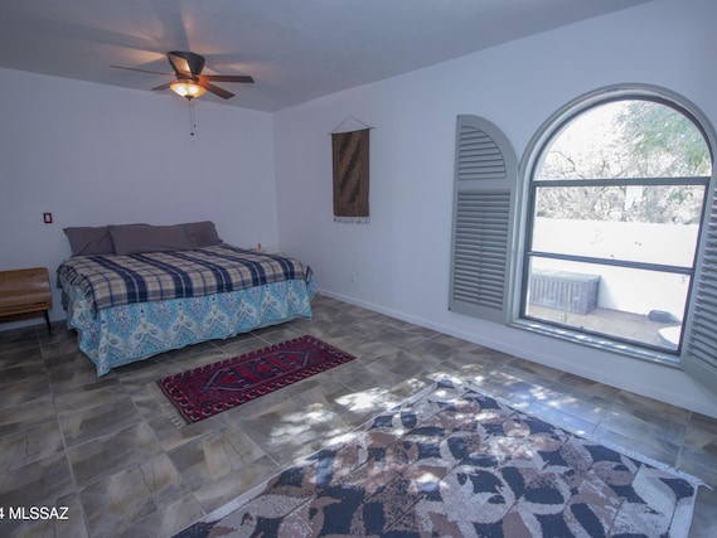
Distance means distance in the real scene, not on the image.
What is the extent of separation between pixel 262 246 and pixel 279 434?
13.0 ft

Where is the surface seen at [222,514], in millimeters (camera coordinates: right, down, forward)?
(-607, 1098, 1711)

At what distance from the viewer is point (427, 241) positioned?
389 centimetres

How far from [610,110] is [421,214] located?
1759 millimetres

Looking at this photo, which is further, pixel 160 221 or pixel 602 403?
pixel 160 221

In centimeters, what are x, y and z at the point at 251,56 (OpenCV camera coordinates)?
(-93, -185, 331)

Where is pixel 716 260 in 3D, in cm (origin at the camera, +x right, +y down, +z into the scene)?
(211, -5, 223)

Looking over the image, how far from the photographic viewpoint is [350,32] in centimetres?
284

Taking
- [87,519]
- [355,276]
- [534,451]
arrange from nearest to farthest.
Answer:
[87,519] → [534,451] → [355,276]

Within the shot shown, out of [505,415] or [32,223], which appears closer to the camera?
[505,415]

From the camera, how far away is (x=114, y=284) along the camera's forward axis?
3021 millimetres

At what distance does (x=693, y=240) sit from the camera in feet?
8.25

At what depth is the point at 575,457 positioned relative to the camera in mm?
2064

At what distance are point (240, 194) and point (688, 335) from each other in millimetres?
5152

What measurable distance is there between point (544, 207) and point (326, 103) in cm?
291

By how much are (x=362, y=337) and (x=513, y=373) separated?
1.44m

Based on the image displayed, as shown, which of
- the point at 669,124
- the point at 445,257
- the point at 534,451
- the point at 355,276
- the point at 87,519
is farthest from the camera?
the point at 355,276

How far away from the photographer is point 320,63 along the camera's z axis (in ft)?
11.6

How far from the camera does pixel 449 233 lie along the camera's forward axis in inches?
145

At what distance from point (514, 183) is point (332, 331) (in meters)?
2.23

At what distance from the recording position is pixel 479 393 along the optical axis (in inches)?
107

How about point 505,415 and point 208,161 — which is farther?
point 208,161

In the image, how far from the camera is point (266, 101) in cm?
495
